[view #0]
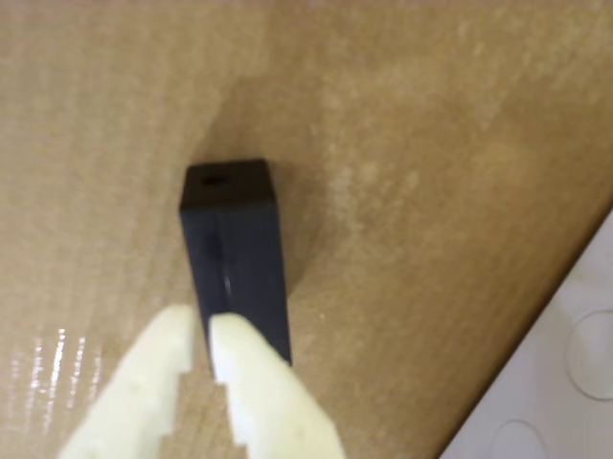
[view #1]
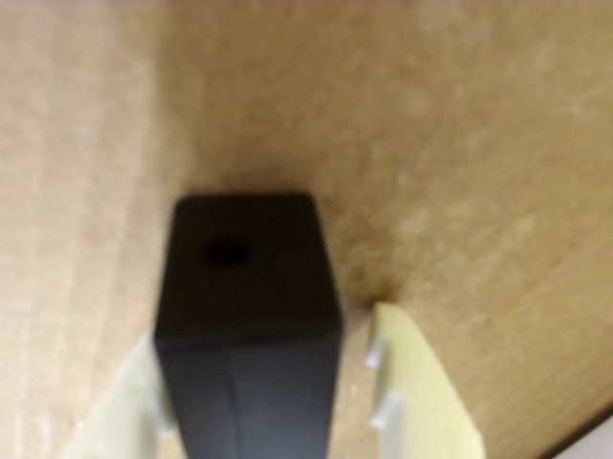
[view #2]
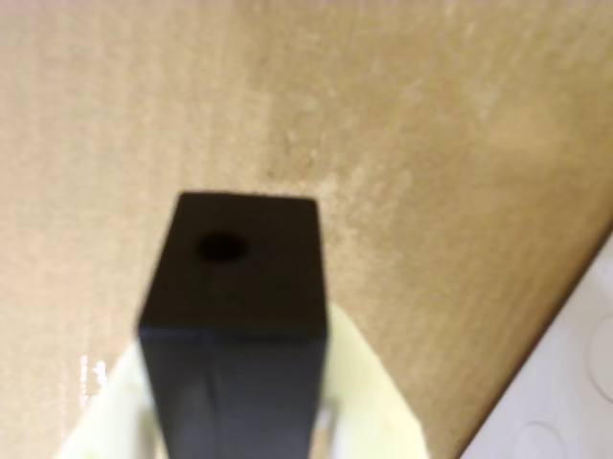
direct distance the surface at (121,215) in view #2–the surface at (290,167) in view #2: 3.1 cm.
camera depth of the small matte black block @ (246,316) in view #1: 6.6 cm.
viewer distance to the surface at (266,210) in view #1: 7.9 cm.
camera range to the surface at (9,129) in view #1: 7.5 cm.
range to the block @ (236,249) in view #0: 13.2 cm.
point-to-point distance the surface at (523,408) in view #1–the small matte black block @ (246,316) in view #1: 6.7 cm.
